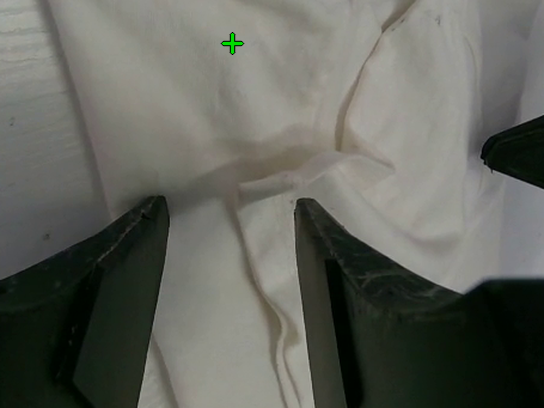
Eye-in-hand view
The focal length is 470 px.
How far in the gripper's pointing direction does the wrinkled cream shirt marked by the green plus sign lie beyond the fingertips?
3.4 cm

